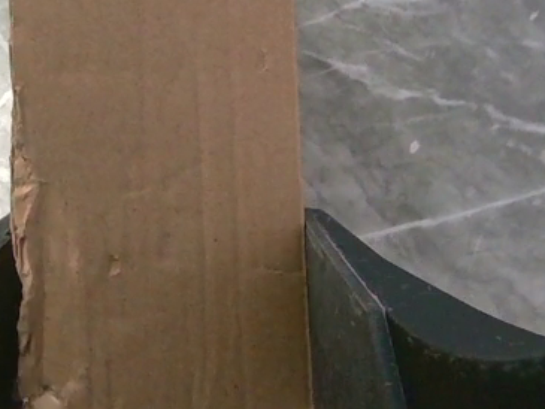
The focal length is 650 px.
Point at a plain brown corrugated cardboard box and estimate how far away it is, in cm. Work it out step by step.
Pixel: (151, 9)
Edge pixels: (13, 146), (297, 139)
Size in the image = √((297 - 13)² + (146 - 139)²) = 284 px
Real size ≈ 5.0 cm
Depth = focal length · real size / size in the image = 650 · 5.0 / 284 = 11.4 cm
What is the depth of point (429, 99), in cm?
29.2
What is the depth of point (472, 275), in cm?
28.0
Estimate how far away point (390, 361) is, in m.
0.074
